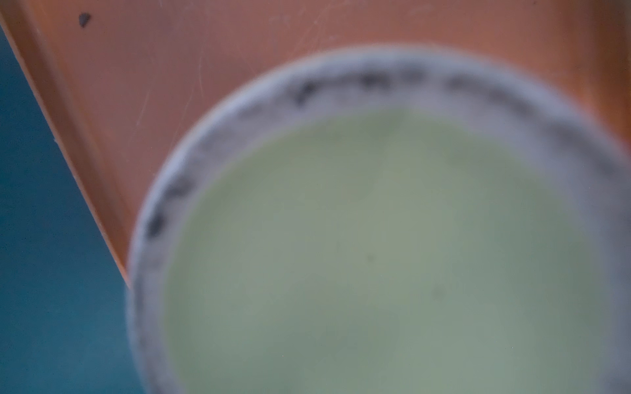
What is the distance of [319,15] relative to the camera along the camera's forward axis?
4.21 inches

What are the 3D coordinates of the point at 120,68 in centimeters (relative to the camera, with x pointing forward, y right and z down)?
(12.4, -10.7, -7.7)

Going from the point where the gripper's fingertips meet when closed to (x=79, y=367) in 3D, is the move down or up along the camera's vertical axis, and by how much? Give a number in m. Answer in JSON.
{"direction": "down", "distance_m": 0.066}

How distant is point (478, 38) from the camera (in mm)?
101

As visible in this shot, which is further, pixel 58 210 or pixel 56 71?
pixel 58 210

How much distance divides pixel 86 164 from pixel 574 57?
0.854 feet

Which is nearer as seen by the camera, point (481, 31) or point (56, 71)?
point (481, 31)

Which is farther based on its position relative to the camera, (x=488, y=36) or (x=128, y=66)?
(x=128, y=66)

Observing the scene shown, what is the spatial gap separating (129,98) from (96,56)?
0.027 metres

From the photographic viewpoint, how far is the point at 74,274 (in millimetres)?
159

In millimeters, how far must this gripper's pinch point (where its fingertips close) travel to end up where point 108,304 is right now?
162

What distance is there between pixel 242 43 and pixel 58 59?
0.361 ft

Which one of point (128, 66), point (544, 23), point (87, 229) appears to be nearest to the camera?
point (544, 23)

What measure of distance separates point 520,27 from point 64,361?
14.11 inches

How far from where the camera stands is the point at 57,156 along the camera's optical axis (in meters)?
0.142

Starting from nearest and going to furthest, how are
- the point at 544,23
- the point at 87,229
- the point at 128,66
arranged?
the point at 544,23 → the point at 128,66 → the point at 87,229

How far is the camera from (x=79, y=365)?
17.6 centimetres

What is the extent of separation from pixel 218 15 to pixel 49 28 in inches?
3.95

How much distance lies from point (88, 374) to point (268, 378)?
167 mm

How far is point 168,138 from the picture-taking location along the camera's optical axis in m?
0.128

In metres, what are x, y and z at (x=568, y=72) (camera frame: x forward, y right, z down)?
(0.100, 0.116, -0.060)

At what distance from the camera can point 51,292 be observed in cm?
16.5

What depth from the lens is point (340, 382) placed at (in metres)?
0.126

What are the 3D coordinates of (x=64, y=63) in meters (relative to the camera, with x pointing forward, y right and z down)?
(0.127, -0.142, -0.082)

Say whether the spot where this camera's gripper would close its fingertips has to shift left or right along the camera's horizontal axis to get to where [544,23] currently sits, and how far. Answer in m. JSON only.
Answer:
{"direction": "right", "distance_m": 0.102}

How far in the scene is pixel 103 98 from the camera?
0.422ft

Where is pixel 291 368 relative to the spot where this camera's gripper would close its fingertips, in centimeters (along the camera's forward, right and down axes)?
(3.2, -1.1, 3.3)
